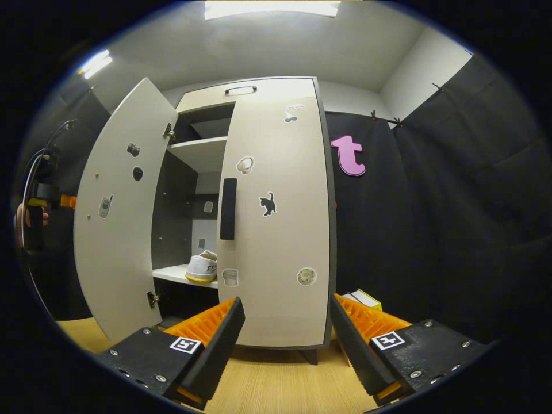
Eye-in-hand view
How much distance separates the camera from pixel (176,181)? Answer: 600 mm
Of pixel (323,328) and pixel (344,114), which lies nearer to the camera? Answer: Pixel (323,328)
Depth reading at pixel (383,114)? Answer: 1550 mm
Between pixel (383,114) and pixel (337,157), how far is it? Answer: 1382 mm
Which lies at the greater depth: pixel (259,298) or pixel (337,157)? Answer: Pixel (337,157)
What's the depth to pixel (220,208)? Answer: 407 mm
